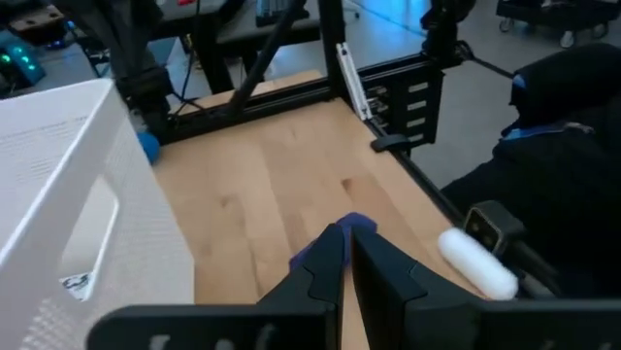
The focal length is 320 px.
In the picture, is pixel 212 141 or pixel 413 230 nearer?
pixel 413 230

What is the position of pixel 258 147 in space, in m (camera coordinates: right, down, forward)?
(-0.094, -0.053, 0.542)

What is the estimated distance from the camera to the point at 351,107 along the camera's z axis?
0.599 metres

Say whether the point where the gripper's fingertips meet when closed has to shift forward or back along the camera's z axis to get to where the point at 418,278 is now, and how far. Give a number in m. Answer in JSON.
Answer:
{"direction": "back", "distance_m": 0.044}

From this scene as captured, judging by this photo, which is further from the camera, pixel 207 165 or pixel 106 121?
pixel 207 165

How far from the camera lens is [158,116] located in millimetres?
581

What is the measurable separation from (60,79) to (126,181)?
14.385 feet

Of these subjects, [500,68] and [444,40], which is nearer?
[444,40]

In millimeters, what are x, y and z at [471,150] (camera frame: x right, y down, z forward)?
(833, -147, 1649)

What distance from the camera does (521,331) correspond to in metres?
0.035

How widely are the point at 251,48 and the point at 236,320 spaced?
37.38 inches

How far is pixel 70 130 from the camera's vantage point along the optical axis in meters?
0.245

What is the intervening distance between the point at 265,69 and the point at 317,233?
13.52 inches

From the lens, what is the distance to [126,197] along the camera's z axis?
9.17 inches

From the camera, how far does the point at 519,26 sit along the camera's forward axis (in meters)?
2.929

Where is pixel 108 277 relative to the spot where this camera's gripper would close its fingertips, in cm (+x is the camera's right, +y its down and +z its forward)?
(-13.3, 4.0, 7.7)

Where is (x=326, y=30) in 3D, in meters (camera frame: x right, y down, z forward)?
(0.024, -0.264, 0.563)

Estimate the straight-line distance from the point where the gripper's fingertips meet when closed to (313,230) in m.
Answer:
0.277

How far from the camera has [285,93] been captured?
2.119 ft

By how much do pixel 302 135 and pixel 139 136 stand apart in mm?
291

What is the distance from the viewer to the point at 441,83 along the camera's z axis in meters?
0.673

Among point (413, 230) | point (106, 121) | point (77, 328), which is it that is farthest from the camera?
point (413, 230)

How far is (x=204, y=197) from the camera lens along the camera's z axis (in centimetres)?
45.9

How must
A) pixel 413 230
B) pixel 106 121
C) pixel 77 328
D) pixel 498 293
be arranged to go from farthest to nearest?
pixel 413 230
pixel 498 293
pixel 106 121
pixel 77 328

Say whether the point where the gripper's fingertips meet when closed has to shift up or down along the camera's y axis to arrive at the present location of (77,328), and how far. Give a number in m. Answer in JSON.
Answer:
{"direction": "down", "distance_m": 0.055}

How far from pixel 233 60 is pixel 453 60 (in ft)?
1.971

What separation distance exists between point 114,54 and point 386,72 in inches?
19.35
